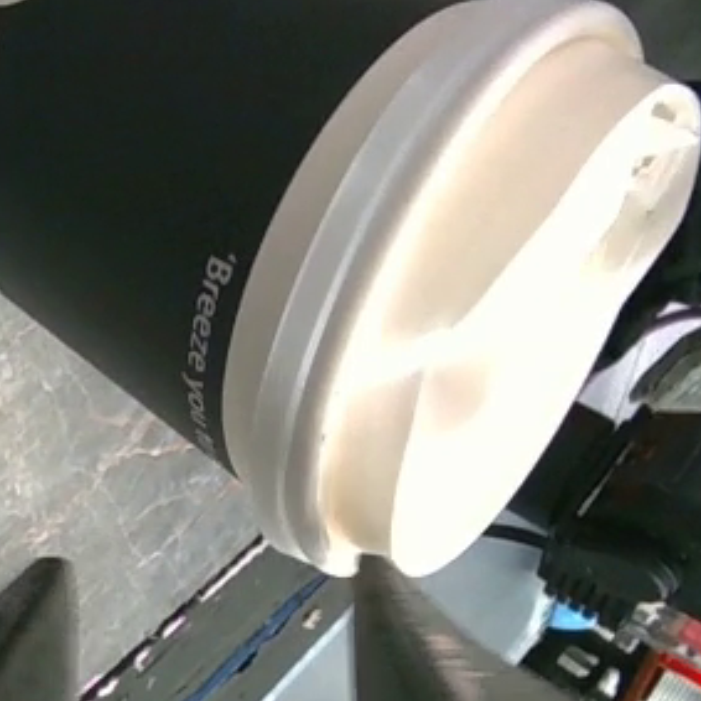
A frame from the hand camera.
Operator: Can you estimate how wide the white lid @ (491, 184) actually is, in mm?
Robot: 80 mm
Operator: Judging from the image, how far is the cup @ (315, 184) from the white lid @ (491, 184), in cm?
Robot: 2.0 cm
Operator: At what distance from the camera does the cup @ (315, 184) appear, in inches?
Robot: 5.0 in
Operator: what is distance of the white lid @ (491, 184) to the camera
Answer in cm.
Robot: 12.4 cm
